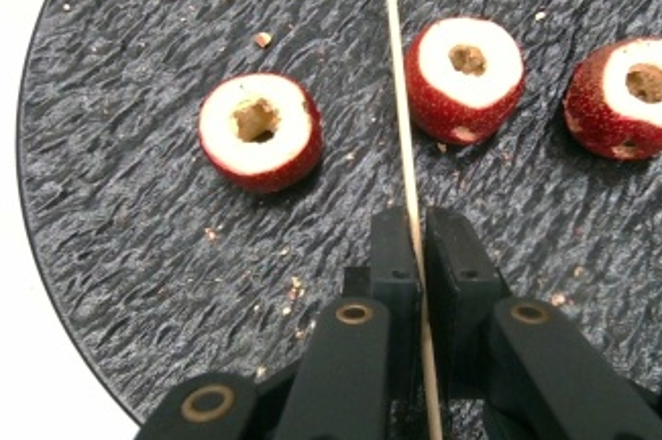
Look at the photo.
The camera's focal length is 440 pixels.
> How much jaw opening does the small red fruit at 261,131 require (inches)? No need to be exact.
1 in
